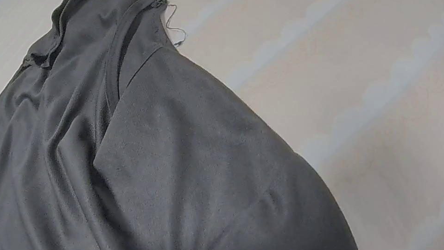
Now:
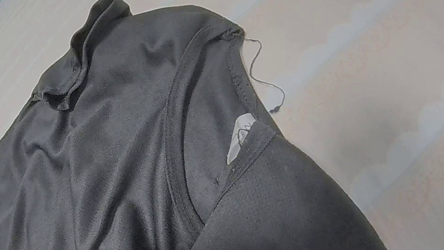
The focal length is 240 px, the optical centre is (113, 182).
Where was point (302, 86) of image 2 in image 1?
[198, 27]
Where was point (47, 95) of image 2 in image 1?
[33, 56]
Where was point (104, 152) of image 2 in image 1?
[69, 86]
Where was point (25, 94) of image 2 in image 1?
[18, 64]
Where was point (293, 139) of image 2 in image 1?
[188, 57]
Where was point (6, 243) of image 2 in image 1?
out of view
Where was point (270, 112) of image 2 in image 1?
[175, 44]
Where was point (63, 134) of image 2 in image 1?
[43, 83]
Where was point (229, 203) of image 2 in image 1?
[139, 95]
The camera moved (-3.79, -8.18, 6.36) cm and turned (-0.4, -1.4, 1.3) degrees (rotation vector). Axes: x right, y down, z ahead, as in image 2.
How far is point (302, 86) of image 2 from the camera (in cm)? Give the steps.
In image 1: (198, 27)
Lens distortion: too large to triangulate
Estimated depth ~ 11.6 cm
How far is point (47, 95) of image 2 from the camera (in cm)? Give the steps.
In image 1: (33, 56)
Lens distortion: too large to triangulate
Estimated depth ~ 22.8 cm
